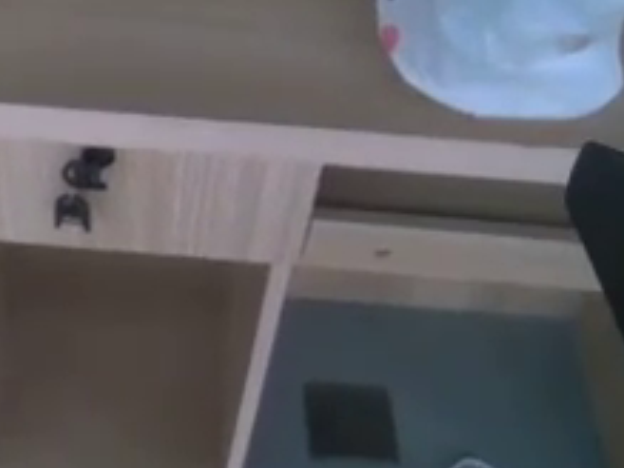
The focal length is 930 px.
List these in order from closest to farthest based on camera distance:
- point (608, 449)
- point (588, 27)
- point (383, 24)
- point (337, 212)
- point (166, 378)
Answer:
point (588, 27), point (383, 24), point (337, 212), point (166, 378), point (608, 449)

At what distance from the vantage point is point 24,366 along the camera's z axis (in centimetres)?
94.9

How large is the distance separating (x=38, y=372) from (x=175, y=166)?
48.2cm

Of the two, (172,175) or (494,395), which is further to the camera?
(494,395)

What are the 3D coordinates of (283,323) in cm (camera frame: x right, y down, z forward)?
(-4.1, 11.4, 119.3)

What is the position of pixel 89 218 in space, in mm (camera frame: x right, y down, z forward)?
(-143, -9, 584)

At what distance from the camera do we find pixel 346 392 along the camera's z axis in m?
1.141

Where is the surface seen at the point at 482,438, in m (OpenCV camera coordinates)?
(0.188, 0.236, 1.145)

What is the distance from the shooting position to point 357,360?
1175 mm

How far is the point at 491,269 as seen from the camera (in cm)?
65.9

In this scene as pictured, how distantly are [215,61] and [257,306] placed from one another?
0.232 metres

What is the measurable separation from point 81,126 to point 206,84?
78mm

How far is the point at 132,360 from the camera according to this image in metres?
0.984

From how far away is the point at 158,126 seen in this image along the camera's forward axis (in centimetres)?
52.1

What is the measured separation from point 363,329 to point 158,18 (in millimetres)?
699

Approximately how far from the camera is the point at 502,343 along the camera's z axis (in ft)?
4.055

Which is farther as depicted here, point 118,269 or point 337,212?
point 118,269

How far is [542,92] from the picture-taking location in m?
0.482

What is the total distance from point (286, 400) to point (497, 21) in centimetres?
72.8

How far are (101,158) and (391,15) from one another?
7.21 inches

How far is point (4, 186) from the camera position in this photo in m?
0.555

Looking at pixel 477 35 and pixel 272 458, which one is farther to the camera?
pixel 272 458

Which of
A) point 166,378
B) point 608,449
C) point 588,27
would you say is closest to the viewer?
point 588,27
